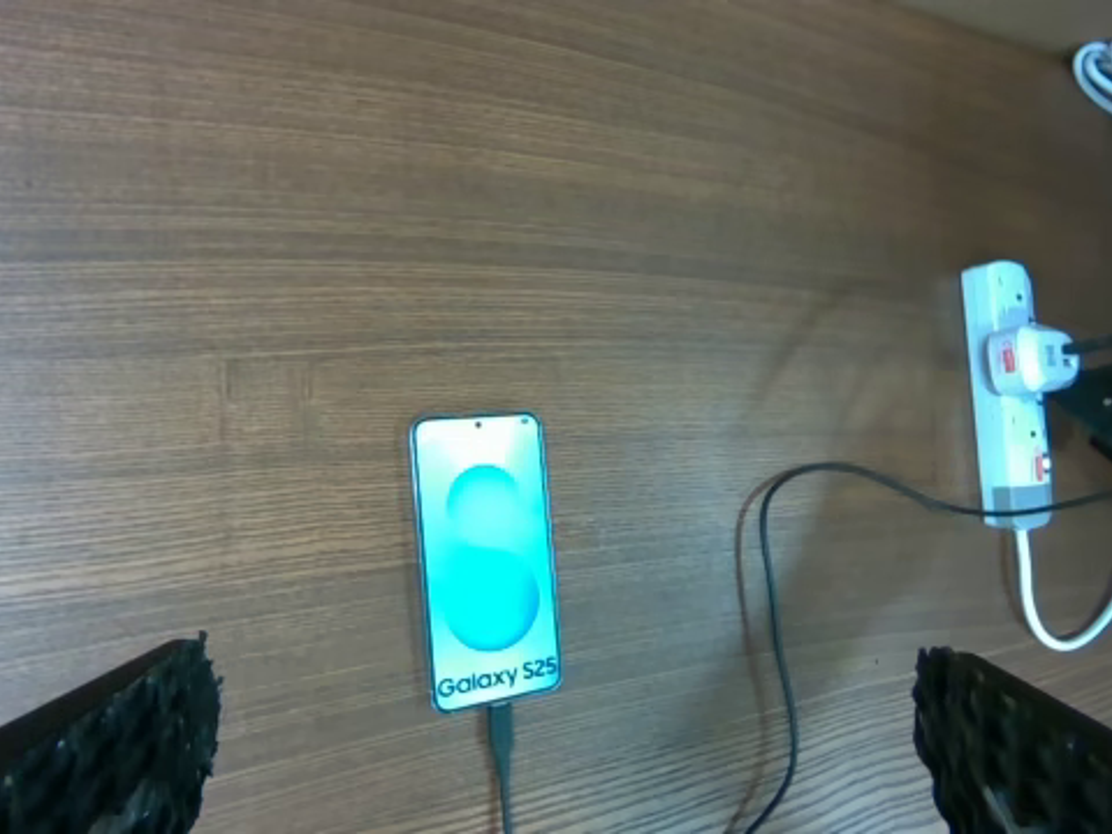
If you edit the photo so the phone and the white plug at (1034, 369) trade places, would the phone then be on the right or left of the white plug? right
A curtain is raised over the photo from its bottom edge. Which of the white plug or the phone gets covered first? the phone
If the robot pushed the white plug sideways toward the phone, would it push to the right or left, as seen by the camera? left
